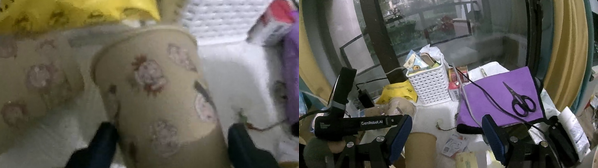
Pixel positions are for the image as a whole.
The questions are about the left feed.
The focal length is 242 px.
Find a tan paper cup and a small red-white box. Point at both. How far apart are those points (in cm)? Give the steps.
Tan paper cup: at (163, 109), depth ~ 10.6 cm
Small red-white box: at (274, 23), depth ~ 21.7 cm
Difference in the image plane ~ 12.2 cm
Depth difference = 21.7 - 10.6 = 11.1 cm
Distance = sqrt(difference in the image plane**2 + depth difference**2) = sqrt(12.2**2 + 11.1**2) = 16.5 cm
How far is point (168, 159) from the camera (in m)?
0.10
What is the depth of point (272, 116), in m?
0.22
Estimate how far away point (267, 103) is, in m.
0.22
